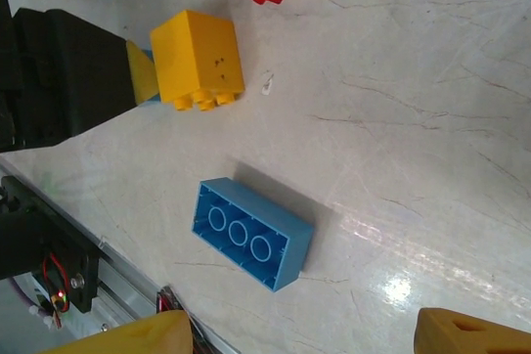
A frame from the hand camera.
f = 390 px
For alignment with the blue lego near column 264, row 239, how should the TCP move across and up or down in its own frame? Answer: left 0.017 metres, down 0.032 metres
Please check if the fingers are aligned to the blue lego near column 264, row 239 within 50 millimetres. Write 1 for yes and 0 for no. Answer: 1
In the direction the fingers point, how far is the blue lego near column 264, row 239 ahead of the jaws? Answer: about 0.087 metres
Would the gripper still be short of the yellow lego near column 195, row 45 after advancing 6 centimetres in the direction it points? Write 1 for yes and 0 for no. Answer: 1
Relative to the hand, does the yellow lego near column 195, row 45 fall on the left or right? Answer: left
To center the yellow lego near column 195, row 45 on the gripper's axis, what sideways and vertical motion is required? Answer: left 0.051 metres, up 0.052 metres
